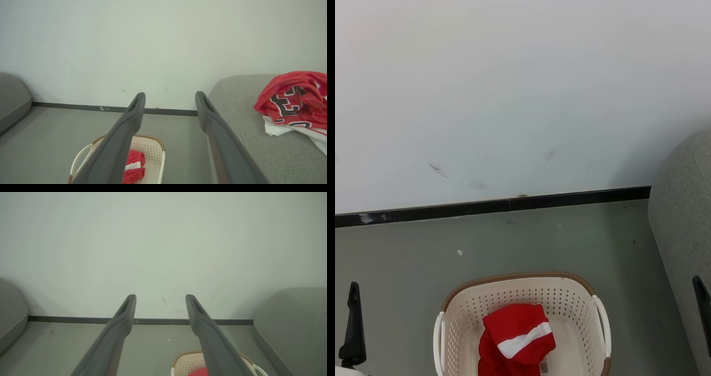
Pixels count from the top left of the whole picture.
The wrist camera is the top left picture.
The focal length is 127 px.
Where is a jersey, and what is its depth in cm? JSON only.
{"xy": [293, 99], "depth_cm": 21.6}
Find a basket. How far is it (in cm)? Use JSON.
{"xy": [153, 139], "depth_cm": 47.6}
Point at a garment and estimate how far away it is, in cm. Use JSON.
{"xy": [134, 163], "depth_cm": 45.3}
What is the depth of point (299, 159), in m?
0.186
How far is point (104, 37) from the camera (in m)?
0.569
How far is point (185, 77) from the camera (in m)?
0.613
